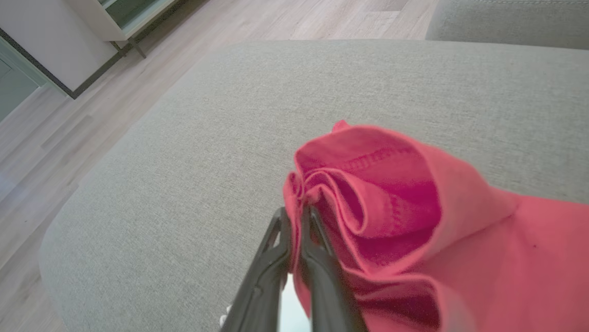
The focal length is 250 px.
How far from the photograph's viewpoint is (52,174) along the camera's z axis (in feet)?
4.087

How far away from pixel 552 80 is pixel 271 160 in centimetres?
24.5

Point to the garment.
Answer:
(374, 194)

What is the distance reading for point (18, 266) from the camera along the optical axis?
919mm

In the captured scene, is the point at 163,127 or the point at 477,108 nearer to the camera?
the point at 477,108

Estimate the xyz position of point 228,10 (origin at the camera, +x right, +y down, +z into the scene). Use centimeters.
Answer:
(-42.4, -100.2, 172.5)

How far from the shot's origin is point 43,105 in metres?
1.950

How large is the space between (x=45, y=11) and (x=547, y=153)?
2.394 meters

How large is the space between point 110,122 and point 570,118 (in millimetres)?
1675

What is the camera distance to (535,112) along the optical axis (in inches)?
7.40

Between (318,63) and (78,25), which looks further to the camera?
(78,25)

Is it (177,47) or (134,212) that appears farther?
(177,47)

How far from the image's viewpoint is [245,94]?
33.7cm

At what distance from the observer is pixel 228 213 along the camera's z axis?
226 mm

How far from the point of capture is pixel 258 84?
346mm

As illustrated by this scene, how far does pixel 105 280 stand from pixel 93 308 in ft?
0.093

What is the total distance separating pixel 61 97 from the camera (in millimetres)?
1909

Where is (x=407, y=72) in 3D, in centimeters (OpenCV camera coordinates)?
(11.4, -9.3, 26.5)
